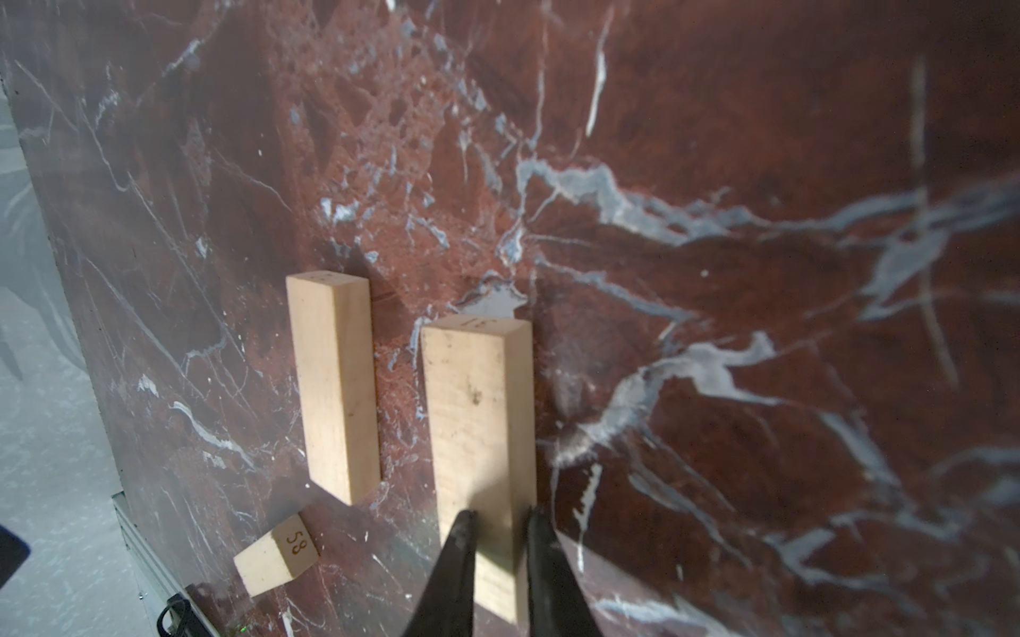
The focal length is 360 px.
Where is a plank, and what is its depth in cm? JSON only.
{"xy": [476, 350], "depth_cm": 8.3}
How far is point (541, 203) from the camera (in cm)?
8.2
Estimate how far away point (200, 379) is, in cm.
22.3
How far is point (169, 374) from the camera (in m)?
0.25
